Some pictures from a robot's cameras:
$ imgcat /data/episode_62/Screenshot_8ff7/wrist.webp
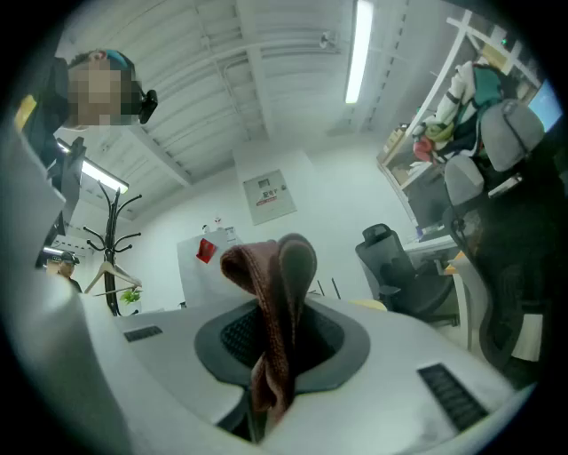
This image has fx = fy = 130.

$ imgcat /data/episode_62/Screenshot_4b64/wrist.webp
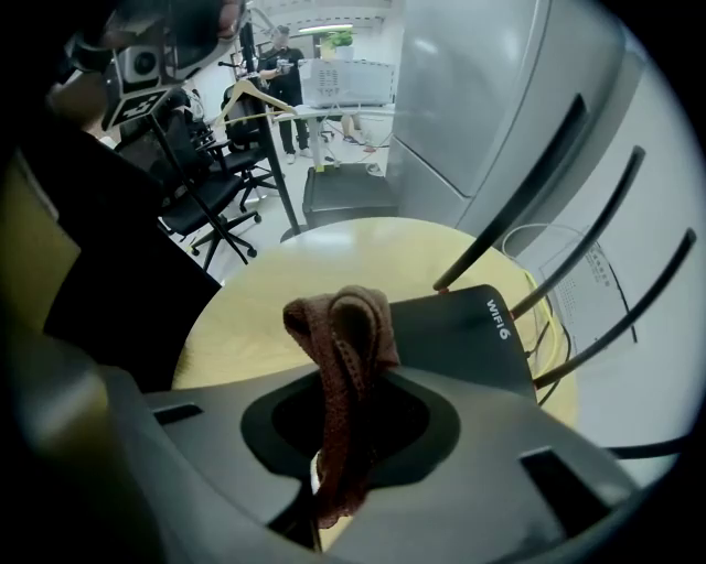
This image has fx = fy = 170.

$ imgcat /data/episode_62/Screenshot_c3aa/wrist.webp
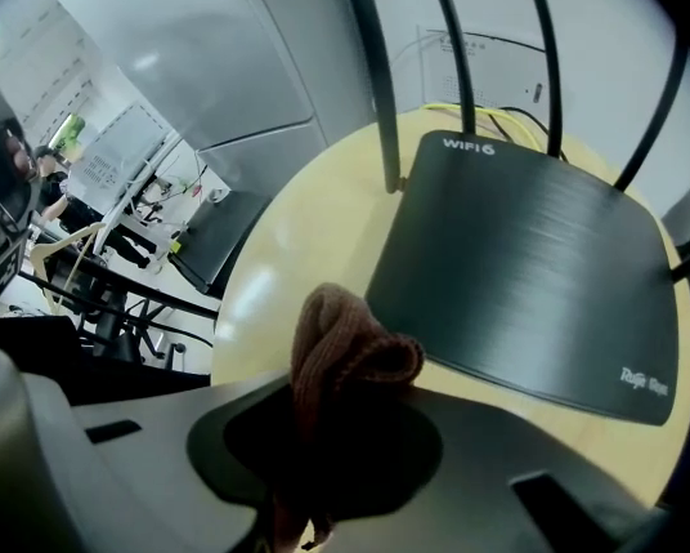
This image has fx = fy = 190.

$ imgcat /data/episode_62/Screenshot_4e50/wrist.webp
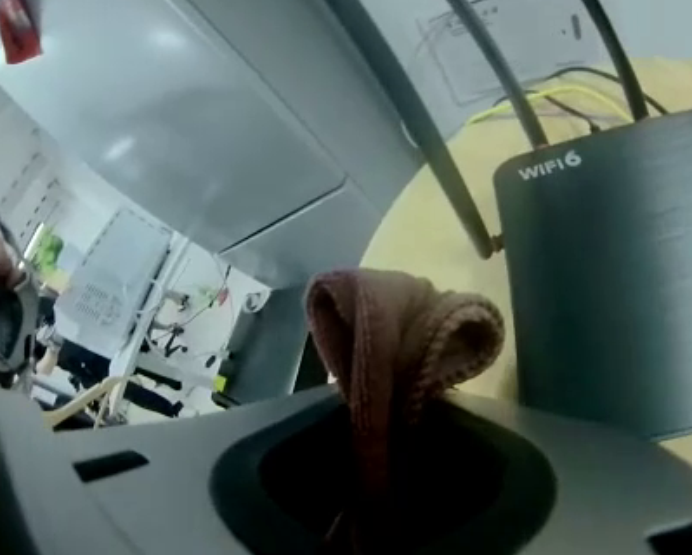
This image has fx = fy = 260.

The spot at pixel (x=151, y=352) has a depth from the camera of 0.92 meters.
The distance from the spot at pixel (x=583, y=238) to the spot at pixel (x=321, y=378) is 0.61 meters.
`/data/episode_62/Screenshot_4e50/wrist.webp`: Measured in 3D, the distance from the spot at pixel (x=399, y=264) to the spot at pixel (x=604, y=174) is 0.17 meters.
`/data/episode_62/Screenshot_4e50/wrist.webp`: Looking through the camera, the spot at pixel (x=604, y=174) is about 0.10 meters away.
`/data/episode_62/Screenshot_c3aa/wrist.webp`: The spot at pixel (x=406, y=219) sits 0.11 meters from the camera.
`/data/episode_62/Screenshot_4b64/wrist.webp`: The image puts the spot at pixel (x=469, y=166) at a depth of 0.32 meters.
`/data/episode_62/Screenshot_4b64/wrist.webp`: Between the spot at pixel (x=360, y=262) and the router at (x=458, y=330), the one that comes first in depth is the router at (x=458, y=330).
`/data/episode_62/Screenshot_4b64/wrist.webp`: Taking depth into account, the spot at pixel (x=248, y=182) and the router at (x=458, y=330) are 1.88 meters apart.
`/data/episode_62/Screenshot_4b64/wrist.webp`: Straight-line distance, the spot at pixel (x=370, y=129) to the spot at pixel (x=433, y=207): 2.52 meters.
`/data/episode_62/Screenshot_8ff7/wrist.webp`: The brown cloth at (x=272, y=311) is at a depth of 0.08 meters.
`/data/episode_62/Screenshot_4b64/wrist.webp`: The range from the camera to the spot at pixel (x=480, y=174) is 0.30 meters.
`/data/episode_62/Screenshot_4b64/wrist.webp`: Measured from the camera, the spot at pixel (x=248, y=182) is 1.30 meters away.
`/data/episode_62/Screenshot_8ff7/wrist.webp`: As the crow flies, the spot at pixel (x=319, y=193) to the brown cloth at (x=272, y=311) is 1.40 meters.
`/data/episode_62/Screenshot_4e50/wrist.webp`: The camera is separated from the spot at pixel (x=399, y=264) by 0.23 meters.
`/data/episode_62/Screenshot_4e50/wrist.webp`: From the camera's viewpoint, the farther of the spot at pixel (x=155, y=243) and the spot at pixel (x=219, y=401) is the spot at pixel (x=155, y=243).
